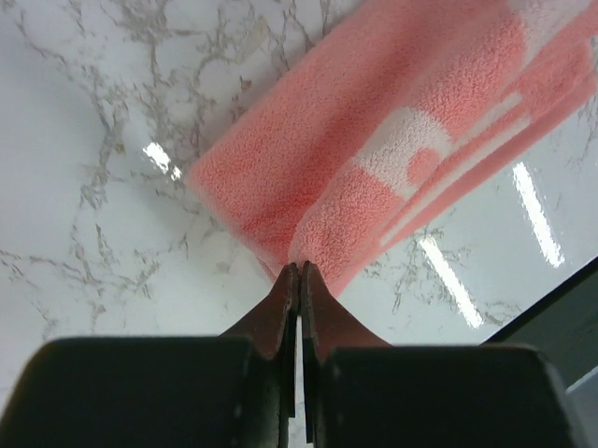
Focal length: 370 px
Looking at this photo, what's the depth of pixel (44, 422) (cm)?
3.0cm
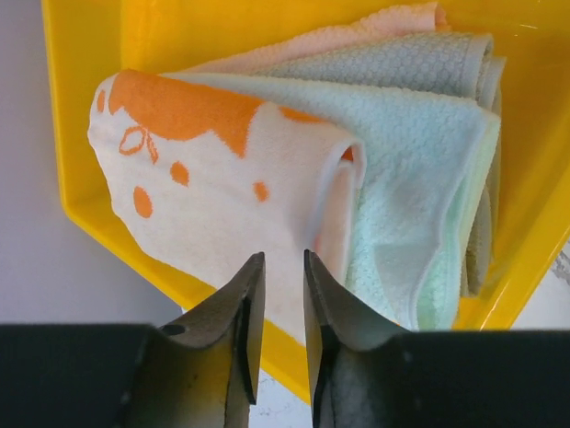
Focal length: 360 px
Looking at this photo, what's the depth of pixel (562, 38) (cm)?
14.9cm
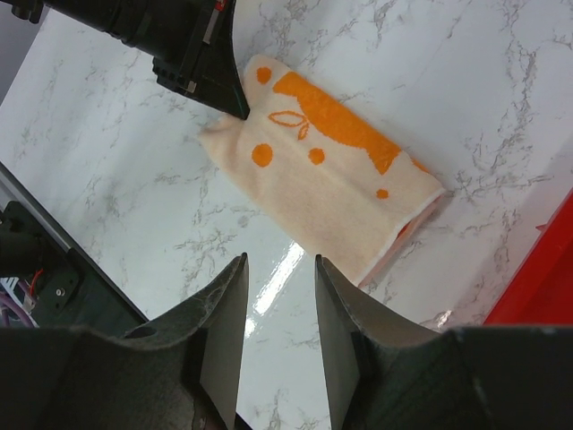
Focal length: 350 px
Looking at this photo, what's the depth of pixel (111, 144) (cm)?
48.0cm
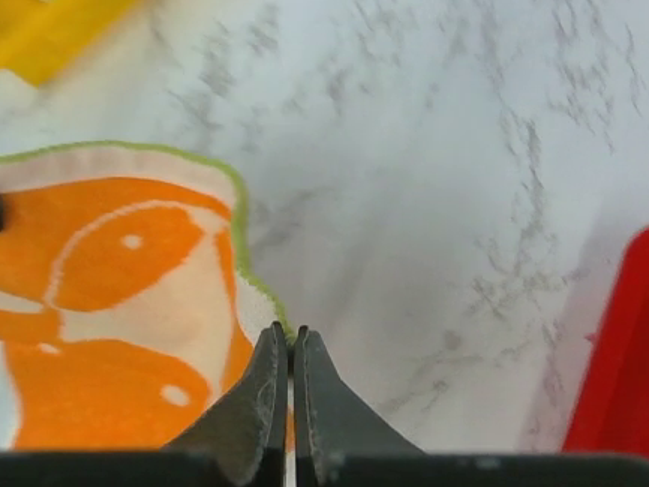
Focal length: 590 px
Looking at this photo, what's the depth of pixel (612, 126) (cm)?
40.7cm
